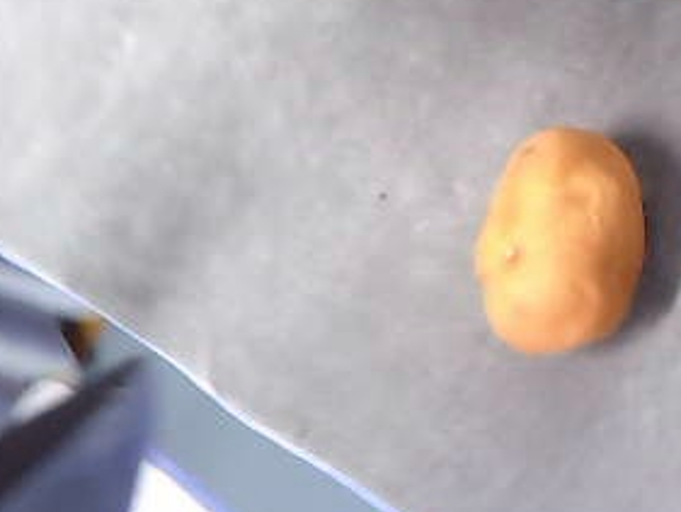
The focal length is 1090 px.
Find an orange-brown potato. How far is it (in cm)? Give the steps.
Pixel: (558, 248)
Opposite edges: (559, 127), (559, 350)
Size in pixels = 350 - 127 = 223 px
Actual size ~ 8.7 cm
Depth = focal length * actual size / size in pixels = 1090 * 8.7 / 223 = 42.5 cm
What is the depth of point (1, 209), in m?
0.726
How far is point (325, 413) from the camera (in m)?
0.505
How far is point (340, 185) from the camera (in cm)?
55.7
